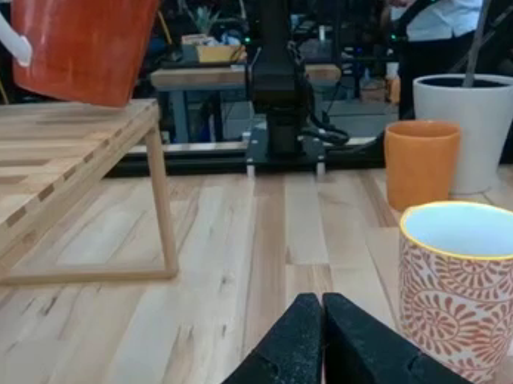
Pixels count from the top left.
To end up at the red mug @ (85, 3), should the patterned mug @ (459, 240) be nudged left or right? Left.
Moving the gripper 20 in ahead, are its fingertips carried past the patterned mug @ (459, 240)? Reply YES or NO. YES.
When the patterned mug @ (459, 240) is moved to the red mug @ (85, 3), is the motion up or down in the image? Up.
